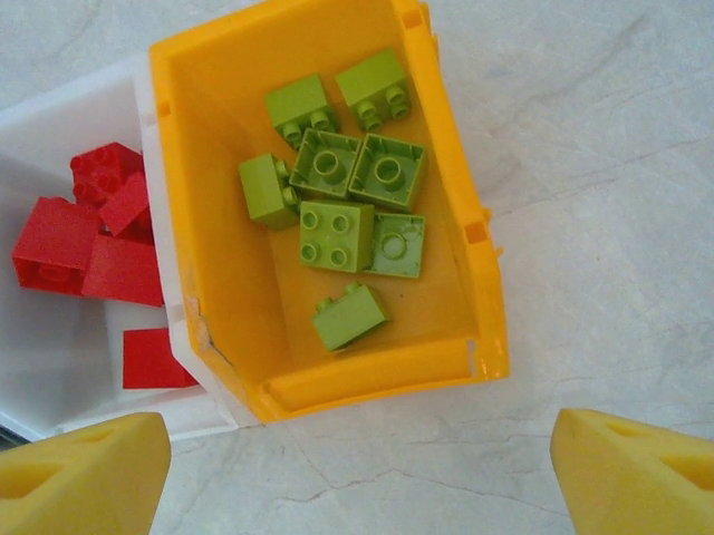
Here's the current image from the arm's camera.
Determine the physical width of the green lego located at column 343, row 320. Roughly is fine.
Around 2 centimetres.
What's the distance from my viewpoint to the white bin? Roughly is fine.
Around 24 centimetres.
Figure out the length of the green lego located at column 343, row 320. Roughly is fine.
Around 3 centimetres.
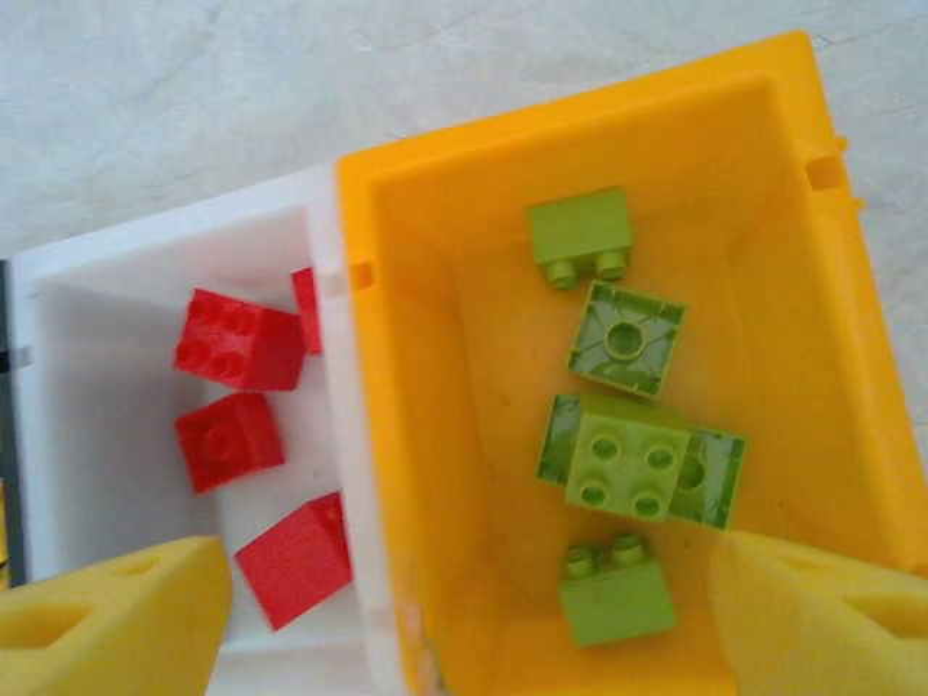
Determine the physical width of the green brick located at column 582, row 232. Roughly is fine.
Around 3 centimetres.
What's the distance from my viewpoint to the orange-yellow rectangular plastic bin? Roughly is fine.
Around 15 centimetres.
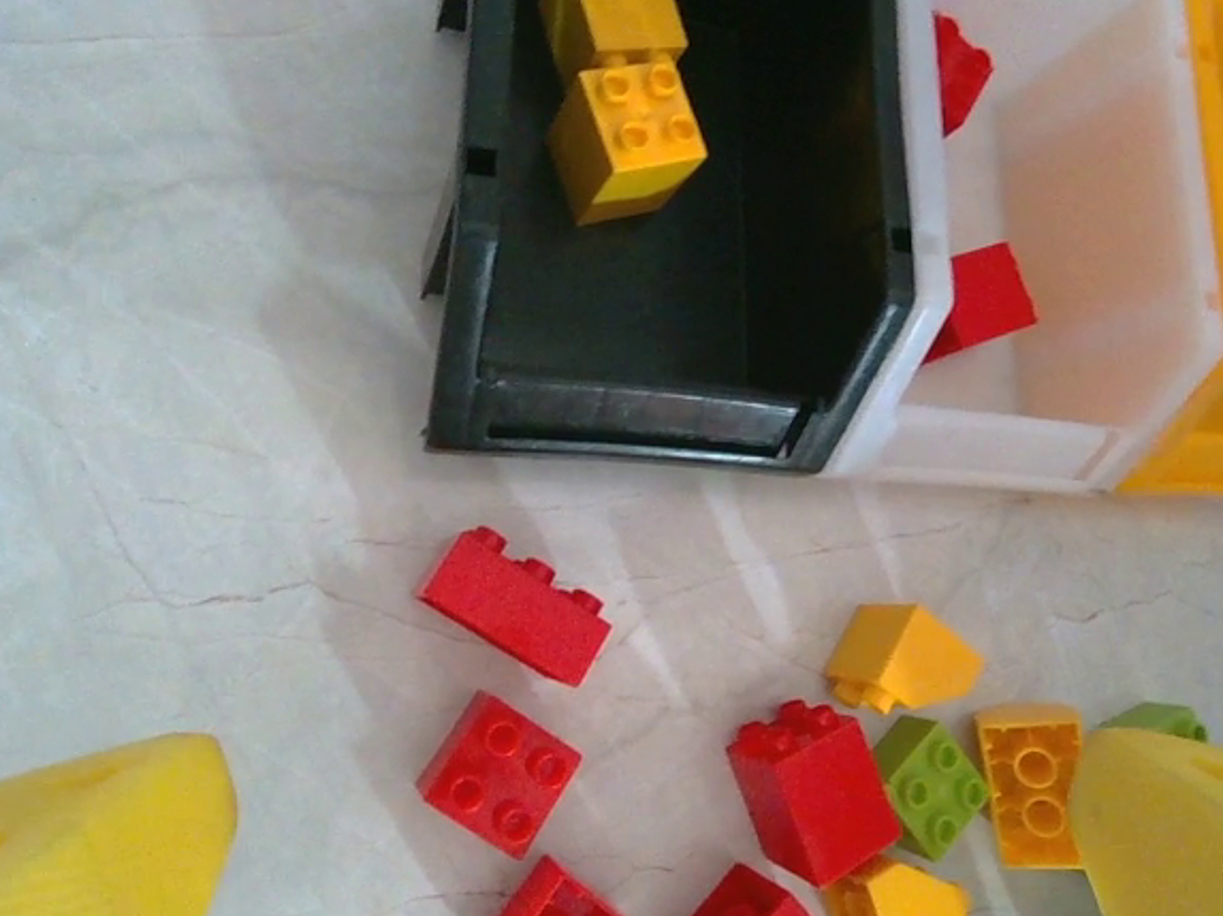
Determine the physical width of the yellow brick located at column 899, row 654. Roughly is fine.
Around 3 centimetres.
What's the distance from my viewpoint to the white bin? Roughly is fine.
Around 31 centimetres.
